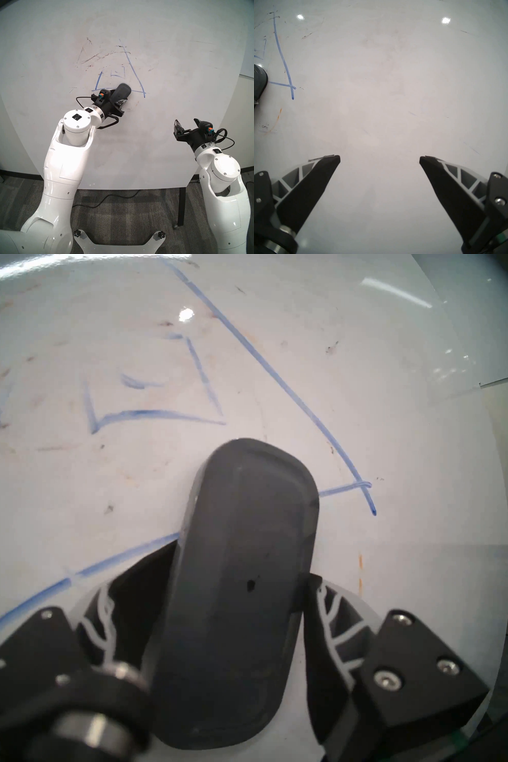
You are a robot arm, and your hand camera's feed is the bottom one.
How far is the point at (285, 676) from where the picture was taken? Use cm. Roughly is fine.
That's 10 cm.
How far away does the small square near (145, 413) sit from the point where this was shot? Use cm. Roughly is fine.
The camera is 10 cm from the small square near (145, 413).
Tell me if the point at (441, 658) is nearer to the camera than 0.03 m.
No
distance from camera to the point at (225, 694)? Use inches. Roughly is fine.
3 in or so.
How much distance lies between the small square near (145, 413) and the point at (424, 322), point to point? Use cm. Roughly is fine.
It comes to 38 cm.
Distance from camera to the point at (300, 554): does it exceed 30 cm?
No
